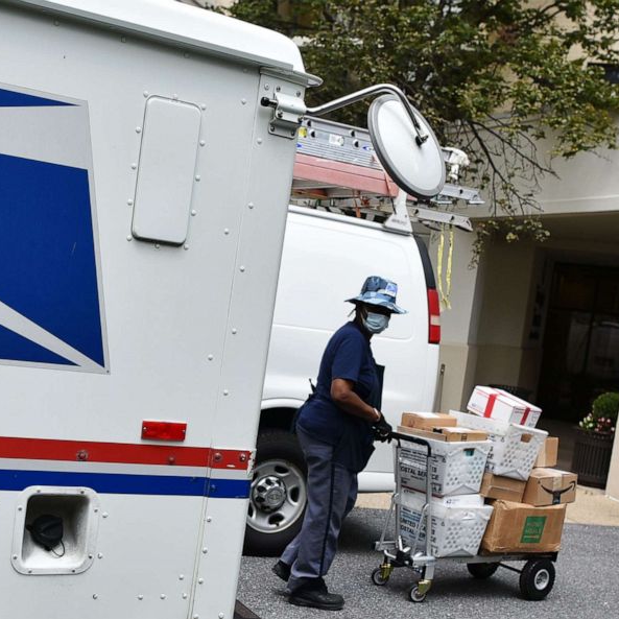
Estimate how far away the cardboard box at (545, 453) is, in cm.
685.5
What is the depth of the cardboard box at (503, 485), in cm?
660.9
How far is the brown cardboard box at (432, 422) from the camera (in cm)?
657.8
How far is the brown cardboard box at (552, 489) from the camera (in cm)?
666.0
